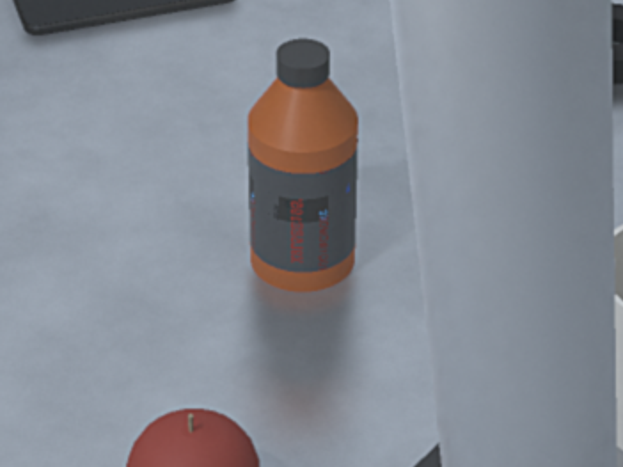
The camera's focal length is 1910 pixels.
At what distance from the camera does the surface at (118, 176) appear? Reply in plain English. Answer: The estimated depth of the surface at (118, 176) from the camera is 120.5 cm.
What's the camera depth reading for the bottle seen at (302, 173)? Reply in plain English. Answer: In camera coordinates, the bottle seen at (302, 173) has a depth of 106.4 cm.
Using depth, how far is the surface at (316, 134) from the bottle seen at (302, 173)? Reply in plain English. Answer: The 3D distance between the surface at (316, 134) and the bottle seen at (302, 173) comes to 2.5 cm.
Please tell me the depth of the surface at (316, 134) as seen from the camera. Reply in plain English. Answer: The z-distance from the camera to the surface at (316, 134) is 105.5 cm.
